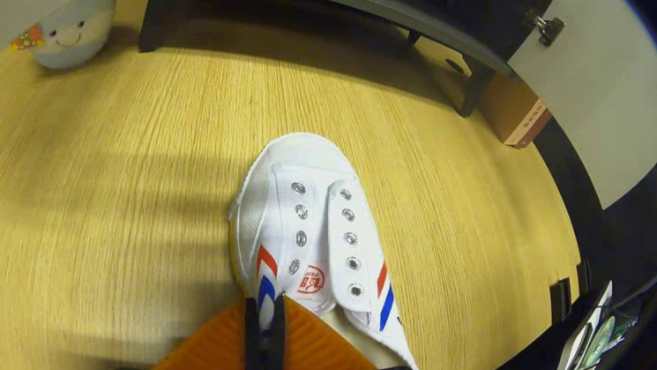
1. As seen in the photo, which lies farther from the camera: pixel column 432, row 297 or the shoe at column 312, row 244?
Pixel column 432, row 297 is the more distant one.
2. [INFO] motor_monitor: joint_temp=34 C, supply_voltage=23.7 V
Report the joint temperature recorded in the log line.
34 C
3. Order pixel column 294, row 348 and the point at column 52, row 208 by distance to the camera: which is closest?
That would be pixel column 294, row 348.
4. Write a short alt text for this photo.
A white sneaker without laces rests on a light wood-grain surface in front of an orange gripper.
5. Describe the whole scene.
A wide-angle view looks down on a light wood-grain surface with a white canvas shoe near the middle and orange gripper parts at the bottom edge. A dark stand-like object runs along the top, with a pale rounded object bearing a smiling face at the upper left. A small brown box sits toward the right.
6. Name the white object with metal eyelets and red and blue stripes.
It is a canvas sneaker with no laces in it.
